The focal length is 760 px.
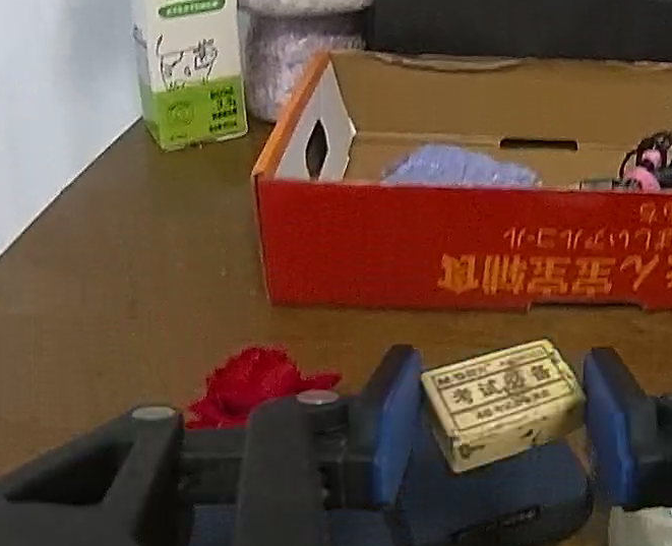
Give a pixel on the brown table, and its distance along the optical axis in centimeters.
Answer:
[85,274], 42.4 centimeters

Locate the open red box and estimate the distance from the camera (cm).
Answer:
(560, 263), 35.2 cm

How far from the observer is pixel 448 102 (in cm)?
54.4

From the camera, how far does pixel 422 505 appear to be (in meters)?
0.23

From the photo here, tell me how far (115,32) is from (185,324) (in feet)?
1.47

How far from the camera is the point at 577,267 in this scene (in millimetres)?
352

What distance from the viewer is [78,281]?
0.42m

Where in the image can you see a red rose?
[253, 383]

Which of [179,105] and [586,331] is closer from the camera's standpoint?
[586,331]

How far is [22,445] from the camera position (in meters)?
0.30

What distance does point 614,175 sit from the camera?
1.663 feet

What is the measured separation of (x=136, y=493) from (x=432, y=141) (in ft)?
1.64

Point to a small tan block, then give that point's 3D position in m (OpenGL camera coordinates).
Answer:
[507,403], at (0.033, -0.026, -0.146)

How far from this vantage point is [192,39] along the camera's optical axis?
537 millimetres

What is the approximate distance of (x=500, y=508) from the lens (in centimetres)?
23.1

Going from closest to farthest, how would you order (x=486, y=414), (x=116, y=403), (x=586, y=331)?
(x=486, y=414), (x=116, y=403), (x=586, y=331)

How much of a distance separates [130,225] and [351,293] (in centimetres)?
17.2

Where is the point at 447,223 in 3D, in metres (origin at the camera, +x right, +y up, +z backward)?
(0.051, 0.023, -0.346)

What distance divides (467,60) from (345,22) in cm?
10.2

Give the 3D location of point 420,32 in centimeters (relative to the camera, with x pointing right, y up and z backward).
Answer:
(6.0, 18.0, -54.8)
